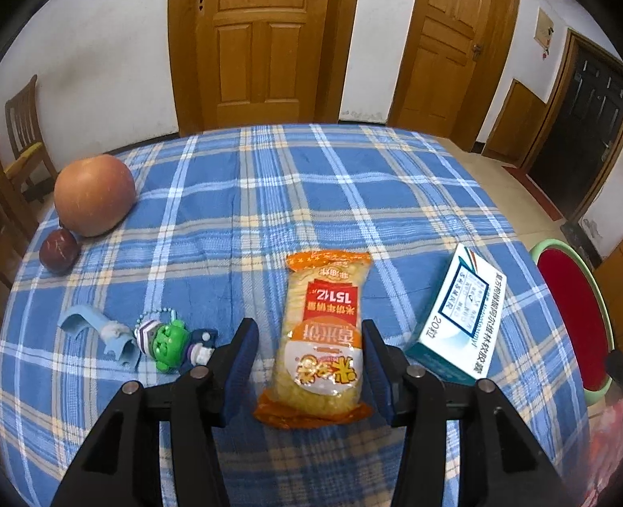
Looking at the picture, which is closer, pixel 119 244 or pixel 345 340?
pixel 345 340

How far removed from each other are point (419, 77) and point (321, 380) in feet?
6.682

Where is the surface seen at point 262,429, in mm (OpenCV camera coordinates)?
(-23, 82, 92)

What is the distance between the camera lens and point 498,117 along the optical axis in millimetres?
1485

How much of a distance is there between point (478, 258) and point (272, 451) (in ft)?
0.568

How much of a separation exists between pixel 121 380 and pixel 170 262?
8.3 centimetres

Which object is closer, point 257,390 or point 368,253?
point 257,390

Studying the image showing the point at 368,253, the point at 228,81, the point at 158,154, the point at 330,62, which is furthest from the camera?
the point at 228,81

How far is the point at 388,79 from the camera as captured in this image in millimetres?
1207

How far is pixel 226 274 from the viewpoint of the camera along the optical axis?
144 mm

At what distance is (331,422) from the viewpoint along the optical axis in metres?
0.086

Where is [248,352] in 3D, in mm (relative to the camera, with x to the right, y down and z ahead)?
(-27, 43, 98)

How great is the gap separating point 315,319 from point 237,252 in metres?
0.074

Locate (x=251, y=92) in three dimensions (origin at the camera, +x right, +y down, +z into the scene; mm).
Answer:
(-387, -1039, 1315)

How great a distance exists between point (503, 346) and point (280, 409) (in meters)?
0.152

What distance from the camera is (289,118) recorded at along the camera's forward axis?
151.3cm

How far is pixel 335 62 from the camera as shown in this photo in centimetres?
109.1

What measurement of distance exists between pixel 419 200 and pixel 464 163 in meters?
1.879

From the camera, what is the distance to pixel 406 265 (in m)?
0.160

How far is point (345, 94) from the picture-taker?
1.263m

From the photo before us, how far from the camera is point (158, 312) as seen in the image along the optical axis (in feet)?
0.402

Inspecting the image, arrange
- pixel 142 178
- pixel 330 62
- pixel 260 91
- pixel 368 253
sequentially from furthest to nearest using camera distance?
pixel 260 91 → pixel 330 62 → pixel 142 178 → pixel 368 253

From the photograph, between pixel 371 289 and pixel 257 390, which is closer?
pixel 257 390
